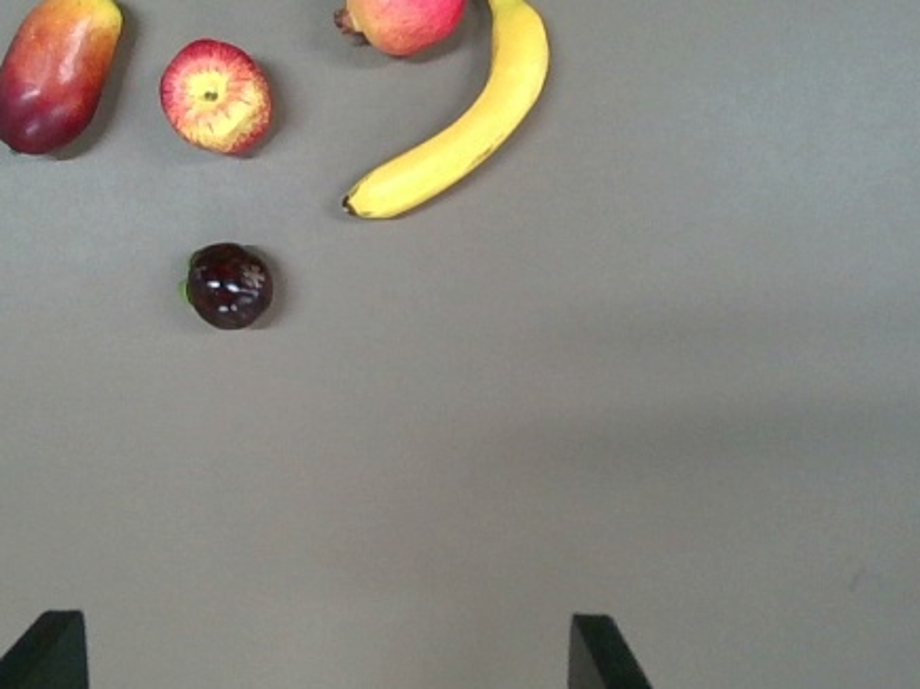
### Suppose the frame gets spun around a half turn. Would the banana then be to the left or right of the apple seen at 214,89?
Left.

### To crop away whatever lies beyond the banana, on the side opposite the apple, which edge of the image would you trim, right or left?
Right.

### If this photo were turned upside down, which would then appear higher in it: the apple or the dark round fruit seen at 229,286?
The dark round fruit.

